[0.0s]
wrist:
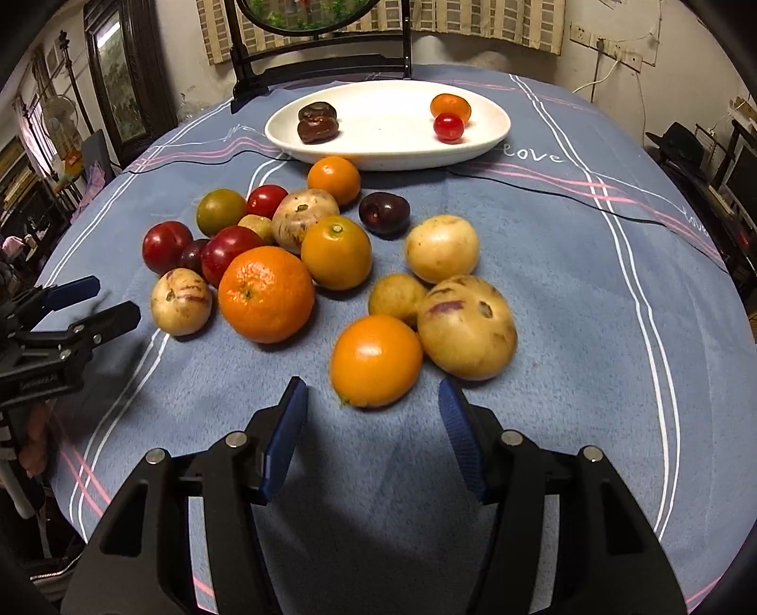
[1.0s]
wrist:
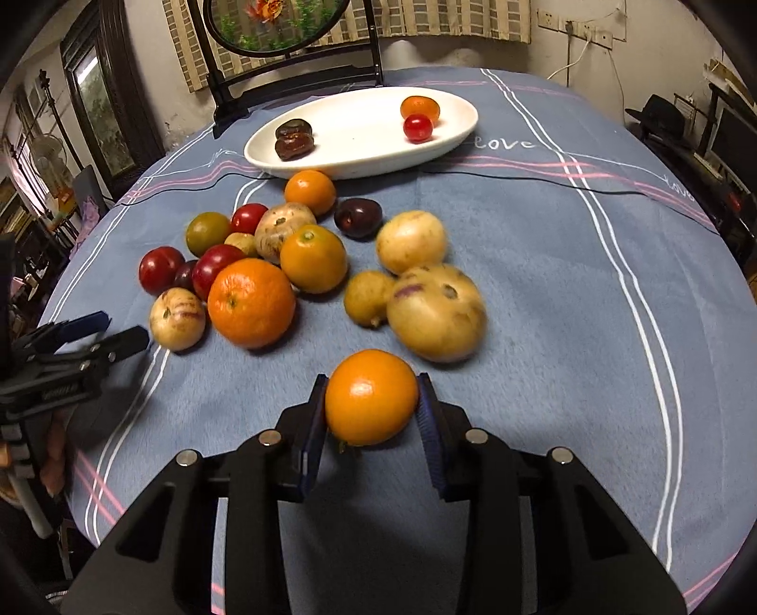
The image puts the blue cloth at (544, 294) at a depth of 14.3 cm.
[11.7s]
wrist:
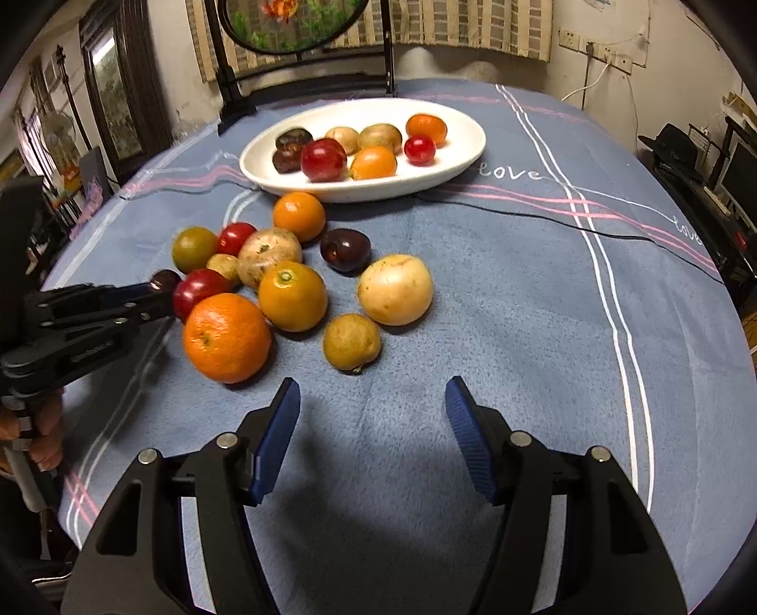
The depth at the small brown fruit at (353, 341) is 13.3 cm.
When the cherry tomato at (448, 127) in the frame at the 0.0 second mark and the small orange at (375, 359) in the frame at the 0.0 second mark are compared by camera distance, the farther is the cherry tomato.
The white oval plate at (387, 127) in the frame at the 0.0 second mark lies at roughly 27.4 cm from the camera.
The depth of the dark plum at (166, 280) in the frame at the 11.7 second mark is 17.2 cm.
